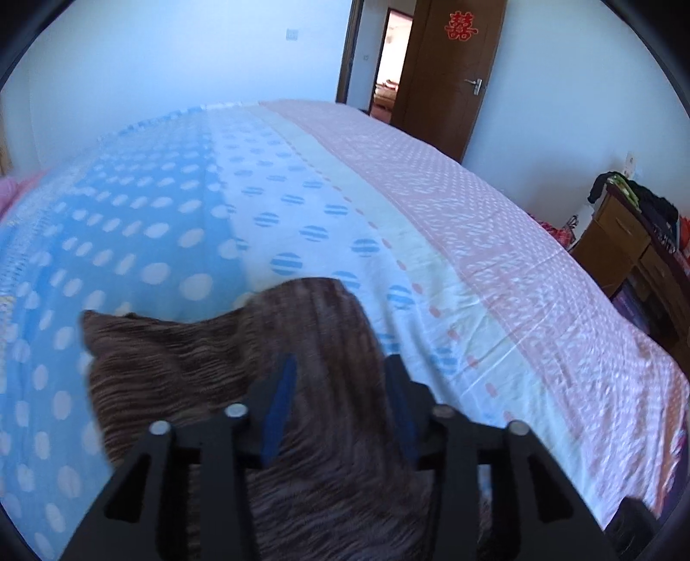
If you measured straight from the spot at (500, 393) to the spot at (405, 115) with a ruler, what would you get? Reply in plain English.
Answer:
The segment joining the spot at (500, 393) and the spot at (405, 115) has a length of 2.734m.
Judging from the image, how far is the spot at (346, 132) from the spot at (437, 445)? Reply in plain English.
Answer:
The real-world distance between the spot at (346, 132) and the spot at (437, 445) is approximately 0.722m.
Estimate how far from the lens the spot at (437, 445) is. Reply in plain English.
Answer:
The camera is separated from the spot at (437, 445) by 0.062m.
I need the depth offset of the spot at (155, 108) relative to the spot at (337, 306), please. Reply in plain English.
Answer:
With the spot at (337, 306) set to zero depth, the spot at (155, 108) sits at 0.955m.
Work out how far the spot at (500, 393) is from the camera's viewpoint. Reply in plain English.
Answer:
From where the picture was taken, the spot at (500, 393) is about 0.198m away.
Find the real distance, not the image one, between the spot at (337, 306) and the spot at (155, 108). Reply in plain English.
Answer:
The spot at (337, 306) and the spot at (155, 108) sit about 2.042m from each other.
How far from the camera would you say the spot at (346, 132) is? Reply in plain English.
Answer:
In camera coordinates, the spot at (346, 132) has a depth of 0.607m.
